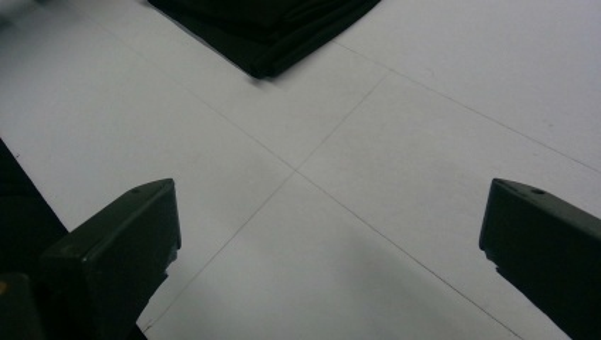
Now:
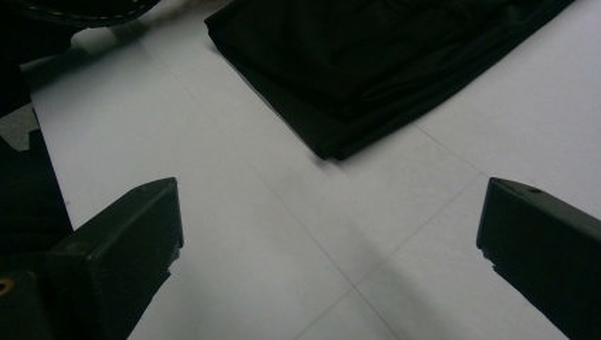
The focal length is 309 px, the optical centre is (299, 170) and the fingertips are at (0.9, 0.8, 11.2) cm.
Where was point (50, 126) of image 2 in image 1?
out of view
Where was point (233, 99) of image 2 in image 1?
[170, 44]
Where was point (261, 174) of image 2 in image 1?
[205, 101]
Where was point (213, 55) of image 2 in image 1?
[145, 9]
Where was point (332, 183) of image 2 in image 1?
[269, 96]
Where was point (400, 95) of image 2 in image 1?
[317, 15]
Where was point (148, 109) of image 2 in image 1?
[87, 64]
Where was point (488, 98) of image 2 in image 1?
[392, 12]
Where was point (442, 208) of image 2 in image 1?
[362, 101]
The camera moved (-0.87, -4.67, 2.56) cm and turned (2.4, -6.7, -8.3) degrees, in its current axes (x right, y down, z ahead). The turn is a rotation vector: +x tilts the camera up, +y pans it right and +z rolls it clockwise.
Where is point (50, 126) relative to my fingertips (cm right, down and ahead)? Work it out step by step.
Same point in image 1: out of view, so can't triangulate
Depth by eye ≈ 24.0 cm
Right of the camera ≈ -19.6 cm
Down from the camera ≈ -3.5 cm
Offset = (right, down, depth) - fingertips = (-19.6, -3.5, 24.0) - (0.9, 0.8, 11.2) = (-20.5, -4.3, 12.8) cm
Between the fingers? no
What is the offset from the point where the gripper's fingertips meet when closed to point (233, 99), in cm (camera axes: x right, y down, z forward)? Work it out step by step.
Same point in image 1: (170, 44)
Lens distortion: small
Corrected for the turn = (170, 44) rotated by (-2.4, 6.7, 8.3) degrees = (230, 49)
Disparity in y = 49 - 99 = -50 px
Pixels from centre = 49 - 170 = -121 px
Depth = (focal length · move down - pixels from centre · move ahead) / disparity = (309 · (-4.67) - (-121) · 2.56) / (-50) = (-1443.03 - (-309.76)) / (-50) = -1133.27 / (-50) = 22.7 cm
Right of the camera = (x - centre x) · depth / focal length = (233 - 299) · 22.7 / 309 = -4.8 cm
Down from the camera = (y - centre y) · depth / focal length = (99 - 170) · 22.7 / 309 = -5.2 cm
Offset = (right, down, depth) - fingertips = (-4.8, -5.2, 22.7) - (0.9, 0.8, 11.2) = (-5.7, -6.0, 11.5) cm
Between the fingers? no
